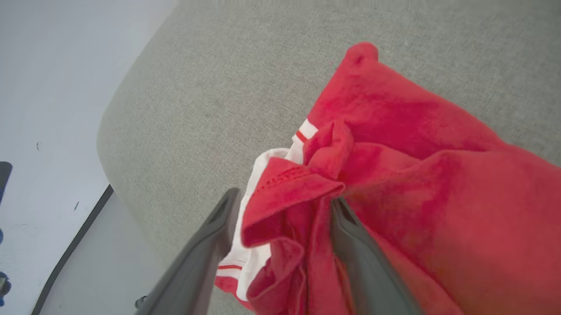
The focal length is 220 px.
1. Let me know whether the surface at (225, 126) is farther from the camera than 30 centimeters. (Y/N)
N
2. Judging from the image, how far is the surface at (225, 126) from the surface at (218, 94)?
4.6 centimeters
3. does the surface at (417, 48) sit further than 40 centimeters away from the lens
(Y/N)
N
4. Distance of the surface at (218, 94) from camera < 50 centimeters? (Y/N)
Y
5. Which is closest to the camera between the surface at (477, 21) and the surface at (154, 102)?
the surface at (477, 21)
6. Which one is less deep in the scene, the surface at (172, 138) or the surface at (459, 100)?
the surface at (459, 100)
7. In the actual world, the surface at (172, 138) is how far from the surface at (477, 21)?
30.5 centimeters
